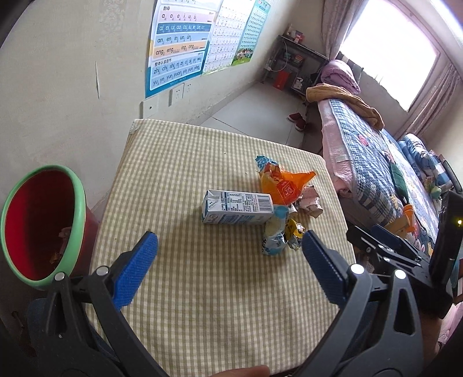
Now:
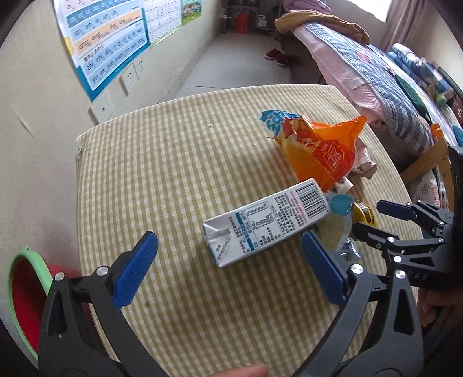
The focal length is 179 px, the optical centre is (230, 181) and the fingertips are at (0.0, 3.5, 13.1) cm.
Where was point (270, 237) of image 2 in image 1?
[236, 209]
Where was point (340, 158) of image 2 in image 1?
[291, 192]
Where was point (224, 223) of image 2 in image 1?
[218, 194]
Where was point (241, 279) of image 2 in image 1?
[212, 236]
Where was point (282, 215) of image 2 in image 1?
[246, 202]
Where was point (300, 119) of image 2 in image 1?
[277, 166]
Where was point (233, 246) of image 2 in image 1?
[218, 205]
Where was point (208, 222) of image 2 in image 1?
[209, 190]
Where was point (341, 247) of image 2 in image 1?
[275, 236]
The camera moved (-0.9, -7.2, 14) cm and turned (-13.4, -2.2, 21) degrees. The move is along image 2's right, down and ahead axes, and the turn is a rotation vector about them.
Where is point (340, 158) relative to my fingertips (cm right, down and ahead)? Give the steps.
Same point in image 1: (291, 192)
Lens distortion: too large to triangulate
Depth by eye ≈ 16.6 cm
Right of the camera ≈ 11.9 cm
Down from the camera ≈ -2.5 cm
From the fingertips = (right, down, depth) - fingertips = (11.9, -2.5, 16.6) - (0.0, 3.5, 13.1) = (11.9, -6.0, 3.5) cm
Between the fingers? no
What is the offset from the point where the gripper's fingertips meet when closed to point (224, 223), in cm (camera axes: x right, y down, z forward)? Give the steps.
Same point in image 1: (218, 194)
Lens distortion: small
Corrected for the turn = (218, 194) rotated by (13.4, 2.2, -21) degrees = (223, 155)
Parallax in y = 155 - 223 = -68 px
Pixels from centre = 155 - 181 = -26 px
Depth = (focal length × move down - pixels from centre × move ahead) / parallax = (179 × (-7.2) - (-26) × 14) / (-68) = (-1288.8 - (-364)) / (-68) = -924.8 / (-68) = 13.6 cm
Right of the camera = (x - centre x) × depth / focal length = (224 - 230) × 13.6 / 179 = -0.5 cm
Down from the camera = (y - centre y) × depth / focal length = (223 - 181) × 13.6 / 179 = 3.2 cm
From the fingertips = (right, down, depth) - fingertips = (-0.5, 3.2, 13.6) - (0.0, 3.5, 13.1) = (-0.5, -0.3, 0.5) cm
Between the fingers? maybe
